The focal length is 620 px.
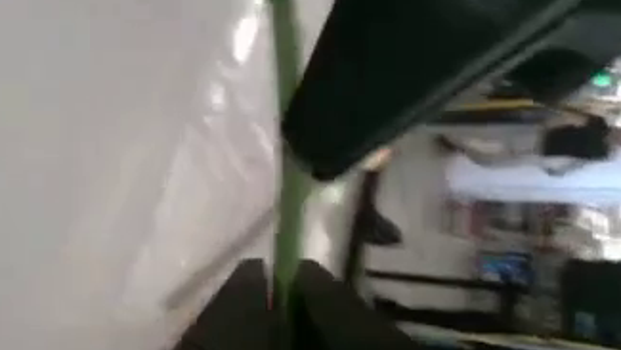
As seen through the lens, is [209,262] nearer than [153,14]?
No

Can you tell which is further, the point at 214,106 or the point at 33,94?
the point at 214,106

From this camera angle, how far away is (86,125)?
0.761 ft

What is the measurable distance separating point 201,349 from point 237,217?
0.29m

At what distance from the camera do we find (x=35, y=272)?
0.682 ft

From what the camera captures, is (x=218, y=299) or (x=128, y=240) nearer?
(x=218, y=299)

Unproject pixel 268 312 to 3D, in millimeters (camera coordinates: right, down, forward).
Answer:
(-6, 18, 82)

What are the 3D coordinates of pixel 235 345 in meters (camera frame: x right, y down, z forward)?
(-0.009, 0.020, 0.071)

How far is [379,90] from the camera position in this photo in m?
0.10

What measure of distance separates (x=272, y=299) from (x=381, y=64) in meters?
0.04

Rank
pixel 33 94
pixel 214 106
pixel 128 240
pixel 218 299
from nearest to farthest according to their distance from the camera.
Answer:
pixel 218 299 < pixel 33 94 < pixel 128 240 < pixel 214 106

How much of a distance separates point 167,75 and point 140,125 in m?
0.03

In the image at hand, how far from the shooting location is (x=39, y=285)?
0.689ft

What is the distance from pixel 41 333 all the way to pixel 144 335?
0.215ft

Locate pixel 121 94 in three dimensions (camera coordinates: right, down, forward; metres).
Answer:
(-0.080, -0.034, 0.252)

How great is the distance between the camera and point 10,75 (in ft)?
0.64

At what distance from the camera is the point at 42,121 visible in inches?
8.27

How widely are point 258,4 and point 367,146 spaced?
284 mm

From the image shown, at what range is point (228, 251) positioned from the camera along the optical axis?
34.4cm

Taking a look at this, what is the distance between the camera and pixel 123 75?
0.25 m

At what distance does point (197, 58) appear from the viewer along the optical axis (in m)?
0.31

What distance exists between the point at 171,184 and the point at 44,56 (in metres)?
0.10

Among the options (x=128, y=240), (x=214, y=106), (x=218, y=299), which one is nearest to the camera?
(x=218, y=299)
